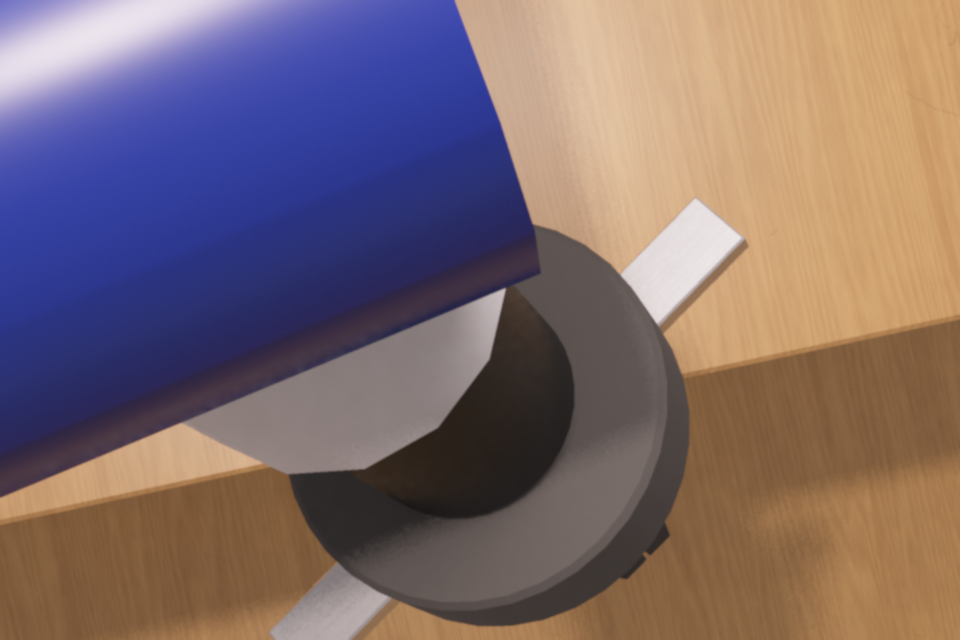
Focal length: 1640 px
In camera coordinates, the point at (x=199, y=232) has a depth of 16.9 centimetres.
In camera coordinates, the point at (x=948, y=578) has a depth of 139.7 centimetres.
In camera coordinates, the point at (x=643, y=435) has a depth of 31.1 centimetres.
